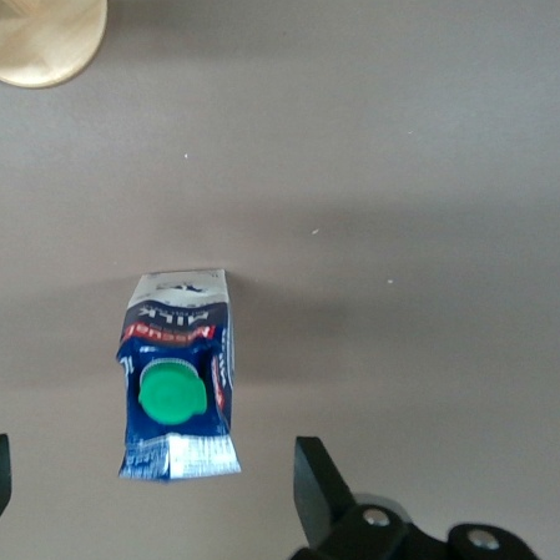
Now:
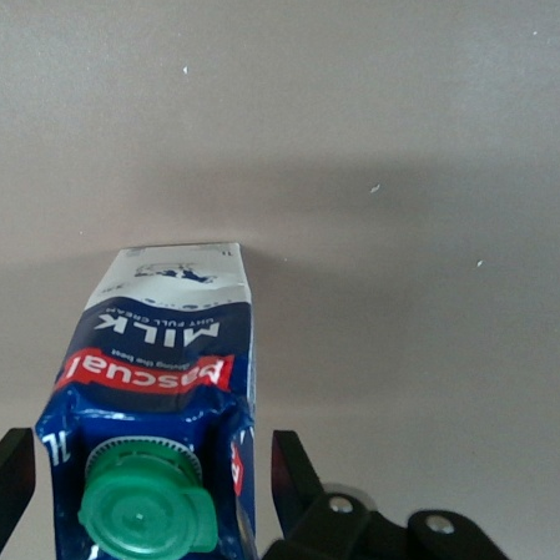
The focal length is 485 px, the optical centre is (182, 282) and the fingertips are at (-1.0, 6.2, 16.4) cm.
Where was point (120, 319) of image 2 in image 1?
[151, 310]
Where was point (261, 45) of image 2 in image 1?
[235, 138]
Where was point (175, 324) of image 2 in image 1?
[183, 314]
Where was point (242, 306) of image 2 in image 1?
[222, 304]
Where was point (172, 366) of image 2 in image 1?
[182, 332]
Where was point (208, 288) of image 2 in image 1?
[202, 295]
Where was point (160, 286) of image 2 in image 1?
[172, 294]
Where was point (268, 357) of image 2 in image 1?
[245, 351]
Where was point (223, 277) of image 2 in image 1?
[212, 289]
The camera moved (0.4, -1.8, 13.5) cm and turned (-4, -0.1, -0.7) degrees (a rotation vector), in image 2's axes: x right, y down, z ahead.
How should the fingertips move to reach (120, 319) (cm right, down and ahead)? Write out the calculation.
Match in image 1: (151, 310)
Lens distortion: small
Corrected for the turn = (151, 310) rotated by (4, 0.1, 0.7) degrees = (152, 276)
Shift in y = 276 − 319 = -43 px
Pixels from centre = 276 − 282 = -6 px
Depth = (focal length × move down − pixels from centre × move ahead) / shift = (485 × (-1.8) − (-6) × 13.5) / (-43) = (-873 − (-81)) / (-43) = -792 / (-43) = 18.4 cm
Right of the camera = (x − centre x) × depth / focal length = (120 − 182) × 18.4 / 485 = -2.4 cm
Down from the camera = (y − centre y) × depth / focal length = (319 − 282) × 18.4 / 485 = 1.4 cm
Offset = (right, down, depth) − fingertips = (-2.4, 1.4, 18.4) − (-1.0, 6.2, 16.4) = (-1.4, -4.8, 2.0) cm
Would the fingertips close on that exact spot? no
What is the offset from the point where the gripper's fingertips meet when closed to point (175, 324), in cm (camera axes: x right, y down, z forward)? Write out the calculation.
Match in image 1: (183, 314)
Lens distortion: small
Corrected for the turn = (183, 314) rotated by (4, 0.1, 0.7) degrees = (184, 280)
Shift in y = 280 − 324 = -44 px
Pixels from centre = 280 − 282 = -2 px
Depth = (focal length × move down − pixels from centre × move ahead) / shift = (485 × (-1.8) − (-2) × 13.5) / (-44) = (-873 − (-27)) / (-44) = -846 / (-44) = 19.2 cm
Right of the camera = (x − centre x) × depth / focal length = (175 − 182) × 19.2 / 485 = -0.3 cm
Down from the camera = (y − centre y) × depth / focal length = (324 − 282) × 19.2 / 485 = 1.7 cm
Offset = (right, down, depth) − fingertips = (-0.3, 1.7, 19.2) − (-1.0, 6.2, 16.4) = (0.7, -4.5, 2.8) cm
Would the fingertips close on that exact spot? no
